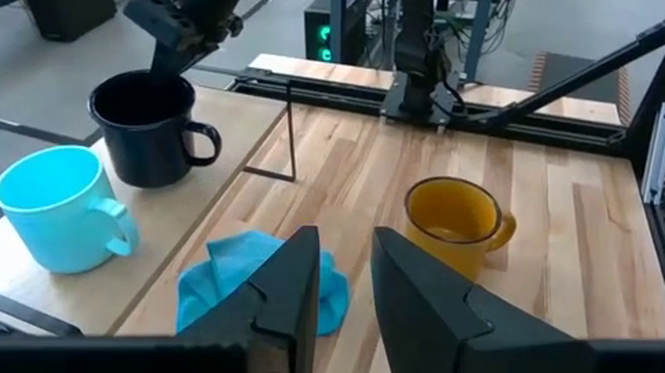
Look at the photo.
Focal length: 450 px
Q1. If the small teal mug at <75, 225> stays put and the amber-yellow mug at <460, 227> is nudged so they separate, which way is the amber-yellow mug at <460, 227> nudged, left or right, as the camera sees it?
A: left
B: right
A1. B: right

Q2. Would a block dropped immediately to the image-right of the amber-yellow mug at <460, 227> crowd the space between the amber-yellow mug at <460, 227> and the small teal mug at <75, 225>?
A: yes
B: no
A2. B: no

